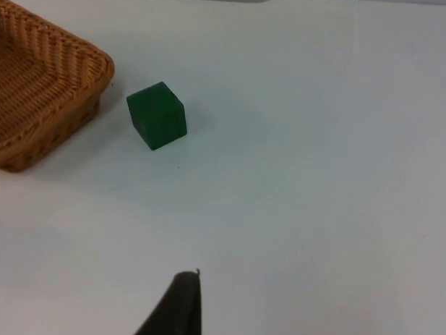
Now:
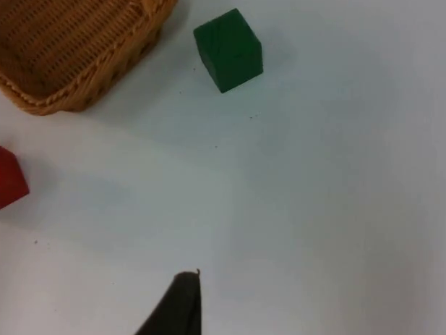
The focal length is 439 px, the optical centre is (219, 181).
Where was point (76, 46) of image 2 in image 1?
[20, 120]
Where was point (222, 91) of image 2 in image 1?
[152, 149]
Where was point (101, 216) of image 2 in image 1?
[35, 260]
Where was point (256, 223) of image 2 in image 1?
[188, 252]
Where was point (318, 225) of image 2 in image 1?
[243, 249]
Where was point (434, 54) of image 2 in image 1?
[323, 116]
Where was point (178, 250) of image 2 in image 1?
[113, 284]
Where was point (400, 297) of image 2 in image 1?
[321, 304]
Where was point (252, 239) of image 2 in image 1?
[184, 267]
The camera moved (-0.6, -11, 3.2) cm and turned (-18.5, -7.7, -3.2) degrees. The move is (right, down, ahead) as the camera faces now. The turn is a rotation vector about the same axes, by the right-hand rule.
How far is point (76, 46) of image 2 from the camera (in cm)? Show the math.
In image 1: (20, 120)
Lens distortion: small
Without the rotation = (20, 120) rotated by (18.5, 7.7, 3.2) degrees = (79, -40)
Disparity in y = -40 - 46 = -86 px
Pixels from centre = -40 - 181 = -221 px
Depth = (focal length * move down - pixels from centre * move ahead) / disparity = (439 * (-11) - (-221) * 3.2) / (-86) = (-4829 - (-707.2)) / (-86) = -4121.8 / (-86) = 47.9 cm
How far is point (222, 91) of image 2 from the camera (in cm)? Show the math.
In image 1: (152, 149)
Lens distortion: small
Without the rotation = (152, 149) rotated by (18.5, 7.7, 3.2) degrees = (215, -4)
Disparity in y = -4 - 91 = -95 px
Pixels from centre = -4 - 181 = -185 px
Depth = (focal length * move down - pixels from centre * move ahead) / disparity = (439 * (-11) - (-185) * 3.2) / (-95) = (-4829 - (-592)) / (-95) = -4237 / (-95) = 44.6 cm
